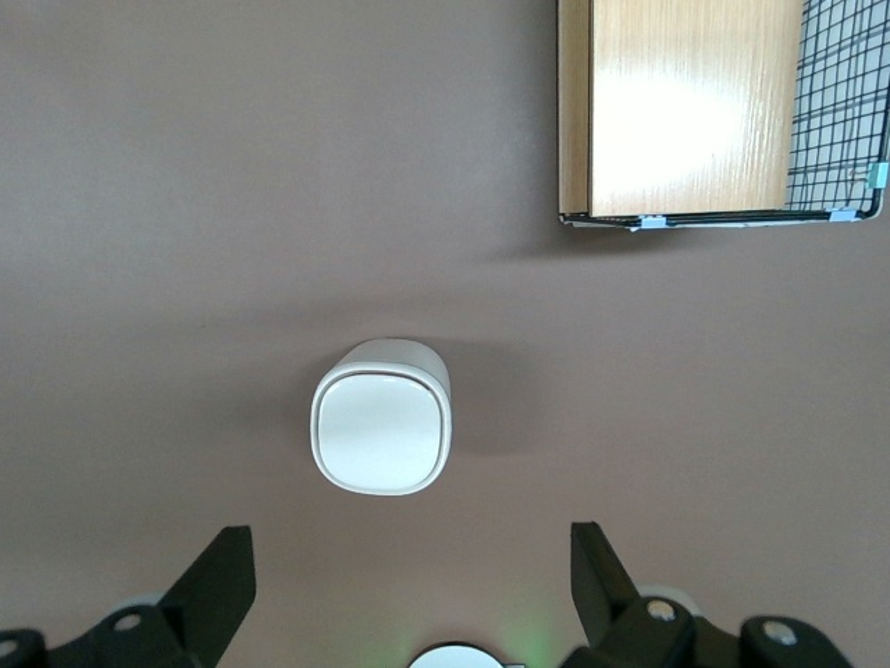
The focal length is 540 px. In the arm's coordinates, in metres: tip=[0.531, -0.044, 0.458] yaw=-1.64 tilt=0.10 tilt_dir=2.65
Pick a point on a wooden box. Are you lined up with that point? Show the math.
Wooden box: pixel (694, 109)
Spot straight below the gripper: (461, 292)
Offset right in the picture ≈ 0.194 m
Offset up in the picture ≈ 0.166 m
Picture right, in the arm's axes = (cos(yaw), sin(yaw)) = (cos(-1.64), sin(-1.64)) = (-0.069, -0.998)
Picture up, in the arm's axes = (-sin(yaw), cos(yaw)) = (0.998, -0.069)
Move = offset right × picture right + offset up × picture up = 0.194 × (-0.069, -0.998) + 0.166 × (0.998, -0.069) = (0.152, -0.205) m
New position = tip + move = (0.531, -0.044) + (0.152, -0.205) = (0.683, -0.249) m
Length of the move = √(0.152² + (-0.205)²) = 0.255 m
Lined up (within 0.02 m)? 0.255 ≥ 0.02, so no
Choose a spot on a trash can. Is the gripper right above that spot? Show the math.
Trash can: pixel (380, 418)
Spot straight below the gripper: (461, 292)
Offset right in the picture ≈ -0.073 m
Offset up in the picture ≈ -0.099 m
Picture right, in the arm's axes = (cos(yaw), sin(yaw)) = (cos(-1.64), sin(-1.64)) = (-0.069, -0.998)
Picture up, in the arm's axes = (-sin(yaw), cos(yaw)) = (0.998, -0.069)
Move = offset right × picture right + offset up × picture up = -0.073 × (-0.069, -0.998) + (-0.099) × (0.998, -0.069) = (-0.094, 0.080) m
New position = tip + move = (0.531, -0.044) + (-0.094, 0.080) = (0.437, 0.036) m
Length of the move = √((-0.094)² + 0.080²) = 0.123 m
Lined up (within 0.02 m)? 0.123 ≥ 0.02, so no
